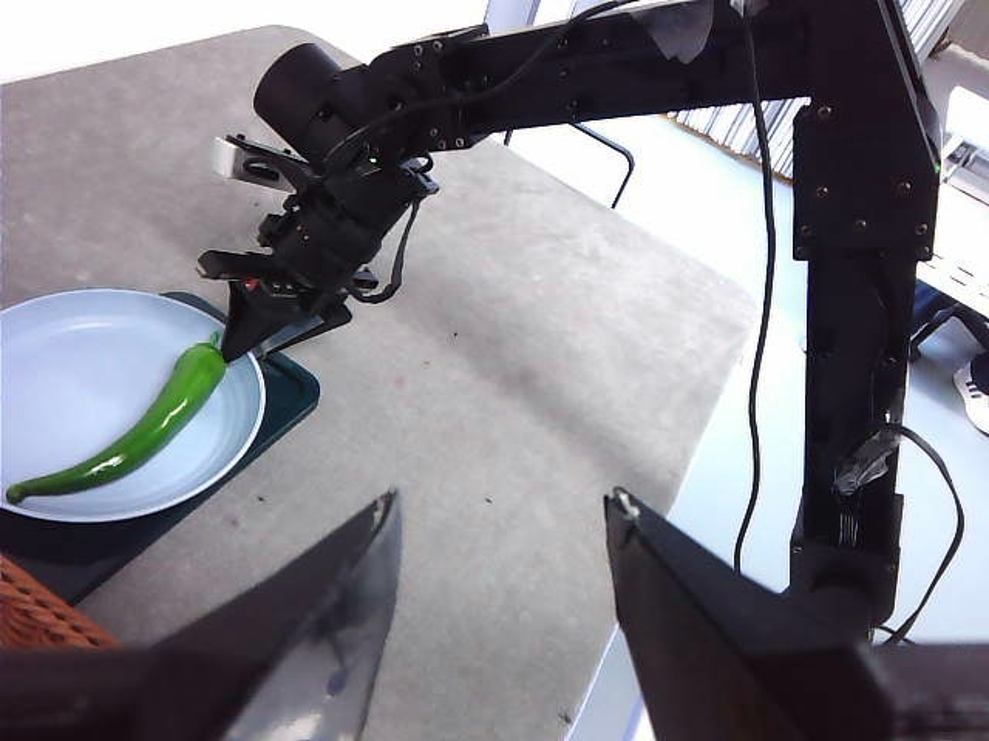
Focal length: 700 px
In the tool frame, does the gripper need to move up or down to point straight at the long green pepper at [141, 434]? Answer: It's down.
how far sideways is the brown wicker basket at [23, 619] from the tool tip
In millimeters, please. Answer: 247 millimeters to the left, more or less.
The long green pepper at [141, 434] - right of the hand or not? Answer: No
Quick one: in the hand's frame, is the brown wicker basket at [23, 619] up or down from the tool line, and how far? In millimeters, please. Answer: Move the gripper 173 millimeters down.
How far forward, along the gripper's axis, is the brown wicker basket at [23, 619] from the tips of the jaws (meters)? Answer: I'd say 0.186 meters.
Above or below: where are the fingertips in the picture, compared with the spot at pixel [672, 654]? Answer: The fingertips appear above the spot at pixel [672, 654] in the picture.
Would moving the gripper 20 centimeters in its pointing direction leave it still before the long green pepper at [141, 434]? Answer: Yes
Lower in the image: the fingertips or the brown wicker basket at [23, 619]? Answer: In the image, the brown wicker basket at [23, 619] appears lower than the fingertips.
